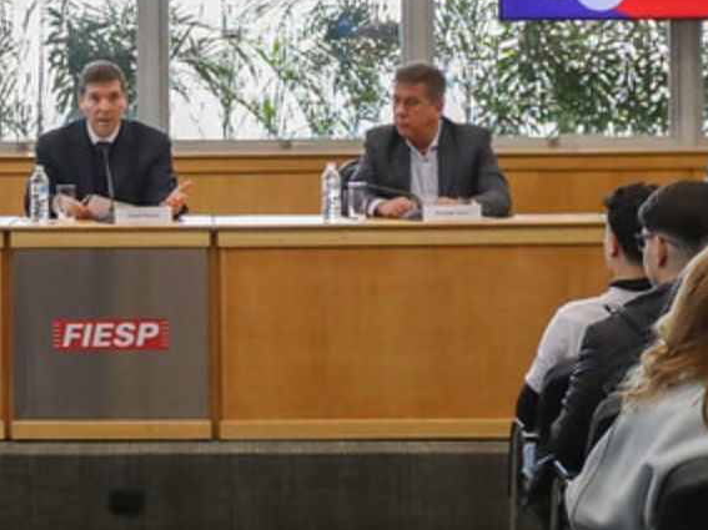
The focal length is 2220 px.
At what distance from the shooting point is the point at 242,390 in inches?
275

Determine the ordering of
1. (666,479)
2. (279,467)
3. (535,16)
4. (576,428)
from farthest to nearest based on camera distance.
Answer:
(535,16)
(279,467)
(576,428)
(666,479)

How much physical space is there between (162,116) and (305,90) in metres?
0.68

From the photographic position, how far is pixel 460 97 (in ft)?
34.4

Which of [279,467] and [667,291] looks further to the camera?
[279,467]

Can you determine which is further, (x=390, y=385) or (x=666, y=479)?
(x=390, y=385)

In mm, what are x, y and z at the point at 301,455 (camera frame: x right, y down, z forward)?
(-163, 597, 6925)

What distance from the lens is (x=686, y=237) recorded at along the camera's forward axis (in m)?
4.68

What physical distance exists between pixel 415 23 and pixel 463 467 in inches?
154

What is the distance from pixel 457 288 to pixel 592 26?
3.75 metres

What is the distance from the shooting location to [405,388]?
699cm

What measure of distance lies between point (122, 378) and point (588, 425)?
2.65 m

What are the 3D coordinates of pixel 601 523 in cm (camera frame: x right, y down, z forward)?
(44, 46, 399)

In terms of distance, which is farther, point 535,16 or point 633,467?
point 535,16

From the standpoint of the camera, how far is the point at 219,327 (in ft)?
22.9

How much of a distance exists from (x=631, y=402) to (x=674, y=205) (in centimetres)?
84

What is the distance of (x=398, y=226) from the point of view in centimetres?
698

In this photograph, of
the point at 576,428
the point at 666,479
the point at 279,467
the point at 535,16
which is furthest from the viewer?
the point at 535,16

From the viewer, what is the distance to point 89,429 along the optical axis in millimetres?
6941

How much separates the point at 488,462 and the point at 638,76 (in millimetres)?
3997

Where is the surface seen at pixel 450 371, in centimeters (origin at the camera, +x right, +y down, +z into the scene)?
(30, 33, 699)

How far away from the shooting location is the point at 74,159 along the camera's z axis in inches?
313

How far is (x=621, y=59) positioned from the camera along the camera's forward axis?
10.5m
